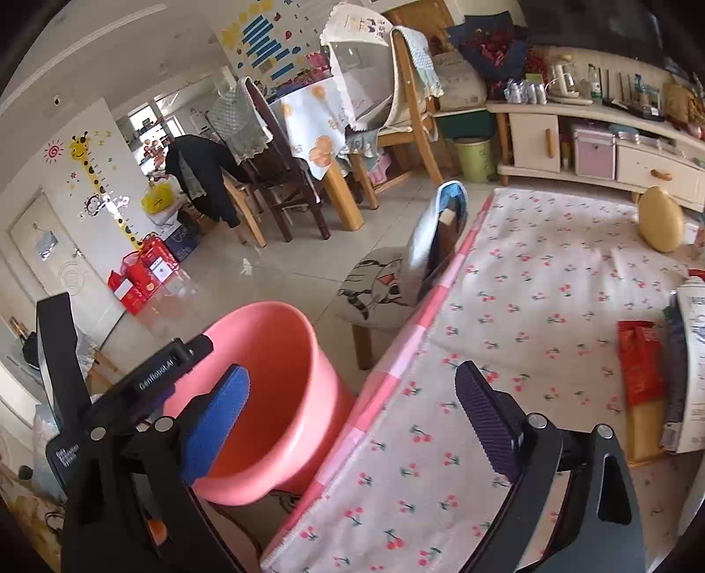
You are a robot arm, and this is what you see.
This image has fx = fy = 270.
Operator: Can you measure the surface at (471, 221) to the surface at (539, 363) in centimetres? Roughly is fine.
Robot: A straight line from the surface at (471, 221) to the surface at (539, 363) would be 106 cm long.
Operator: Give a pixel on any counter, and its distance along the optical axis in centimetres.
Robot: (520, 309), 23 cm
